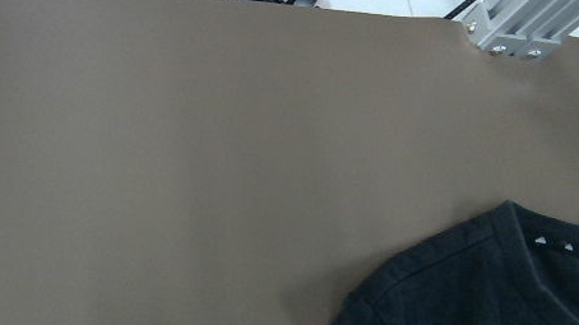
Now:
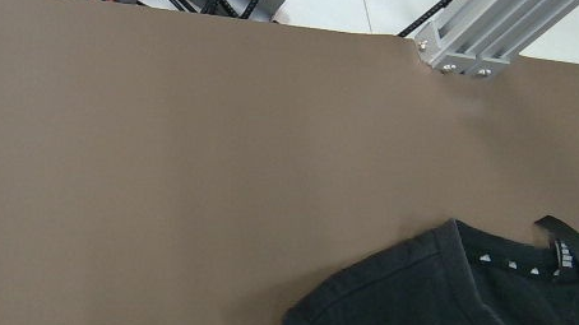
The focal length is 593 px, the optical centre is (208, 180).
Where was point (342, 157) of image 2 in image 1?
[394, 141]
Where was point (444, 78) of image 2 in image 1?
[493, 60]
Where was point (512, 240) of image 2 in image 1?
[566, 222]
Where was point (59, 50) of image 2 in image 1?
[113, 39]
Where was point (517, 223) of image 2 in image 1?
[571, 205]
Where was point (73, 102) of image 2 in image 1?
[129, 90]
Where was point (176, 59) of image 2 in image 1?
[227, 45]
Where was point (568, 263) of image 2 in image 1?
out of view
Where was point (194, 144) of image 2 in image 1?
[248, 130]
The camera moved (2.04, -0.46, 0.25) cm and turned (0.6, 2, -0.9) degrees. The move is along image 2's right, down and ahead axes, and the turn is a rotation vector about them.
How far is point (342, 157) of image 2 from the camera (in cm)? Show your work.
Match in image 1: (394, 141)
Lens distortion: small
Corrected for the turn = (394, 141) rotated by (-0.6, -2, 0.9) degrees = (372, 150)
Disparity in x = 372 - 342 = 30 px
Pixels from centre = 372 - 208 = 164 px
Depth = (focal length * move right - pixels from centre * move ahead) / disparity = (593 * 2.04 - 164 * 0.25) / 30 = (1209.72 - 41) / 30 = 1168.72 / 30 = 39.0 cm
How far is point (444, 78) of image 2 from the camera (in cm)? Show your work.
Match in image 1: (493, 60)
Lens distortion: small
Corrected for the turn = (493, 60) rotated by (-0.6, -2, 0.9) degrees = (469, 73)
Disparity in x = 469 - 444 = 25 px
Pixels from centre = 469 - 208 = 261 px
Depth = (focal length * move right - pixels from centre * move ahead) / disparity = (593 * 2.04 - 261 * 0.25) / 25 = (1209.72 - 65.25) / 25 = 1144.47 / 25 = 45.8 cm
